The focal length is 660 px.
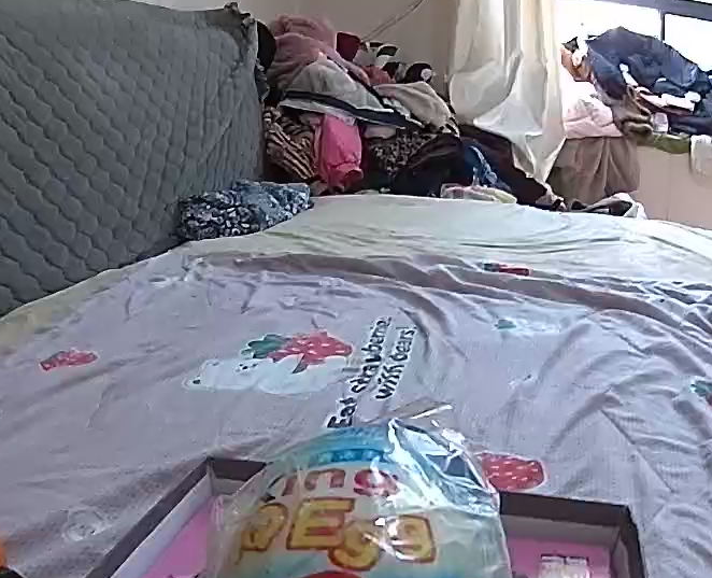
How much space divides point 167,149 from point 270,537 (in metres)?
1.251

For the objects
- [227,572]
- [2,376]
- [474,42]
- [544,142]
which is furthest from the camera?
[474,42]

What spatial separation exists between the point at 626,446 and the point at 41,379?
0.597m

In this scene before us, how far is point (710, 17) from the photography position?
2.536m

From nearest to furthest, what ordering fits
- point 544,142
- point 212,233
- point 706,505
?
point 706,505, point 212,233, point 544,142

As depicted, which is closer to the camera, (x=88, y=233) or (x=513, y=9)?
(x=88, y=233)

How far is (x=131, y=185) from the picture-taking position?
3.738 feet

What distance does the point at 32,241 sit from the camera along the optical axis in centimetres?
91.8

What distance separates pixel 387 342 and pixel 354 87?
1.401 metres

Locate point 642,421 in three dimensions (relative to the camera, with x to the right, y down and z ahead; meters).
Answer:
(0.253, 0.109, 0.533)

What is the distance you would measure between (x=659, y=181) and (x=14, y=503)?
2595 mm

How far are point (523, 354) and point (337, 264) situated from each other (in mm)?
427

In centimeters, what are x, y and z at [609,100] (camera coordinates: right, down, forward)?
(97.3, -77.0, 238.1)

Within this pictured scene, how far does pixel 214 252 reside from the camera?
1.140 metres

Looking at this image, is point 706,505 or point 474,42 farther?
point 474,42

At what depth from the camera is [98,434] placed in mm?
550

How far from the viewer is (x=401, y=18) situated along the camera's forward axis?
8.859 feet

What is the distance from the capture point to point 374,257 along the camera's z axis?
1.026 m

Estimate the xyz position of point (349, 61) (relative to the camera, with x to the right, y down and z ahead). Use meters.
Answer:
(-0.024, -0.788, 2.180)

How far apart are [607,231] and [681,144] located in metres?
1.338

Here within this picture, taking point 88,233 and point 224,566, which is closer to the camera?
point 224,566

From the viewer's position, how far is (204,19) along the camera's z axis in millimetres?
1433

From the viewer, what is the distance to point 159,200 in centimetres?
121.0
